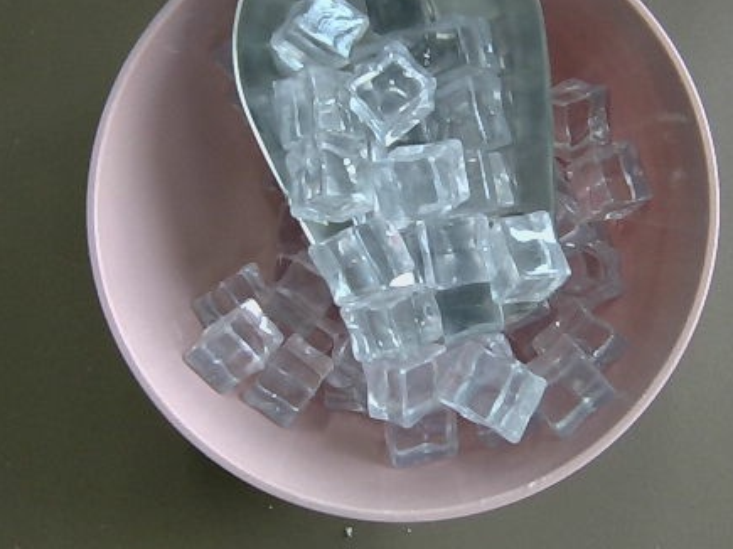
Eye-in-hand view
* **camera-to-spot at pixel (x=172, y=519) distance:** 34.1 centimeters.
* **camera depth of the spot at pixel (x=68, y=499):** 34.7 centimeters.
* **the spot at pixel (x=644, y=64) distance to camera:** 25.2 centimeters.
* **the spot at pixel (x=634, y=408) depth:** 23.1 centimeters.
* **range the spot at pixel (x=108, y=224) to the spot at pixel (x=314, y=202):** 6.7 centimeters.
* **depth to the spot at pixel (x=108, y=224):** 25.9 centimeters.
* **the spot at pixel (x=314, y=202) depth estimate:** 25.2 centimeters.
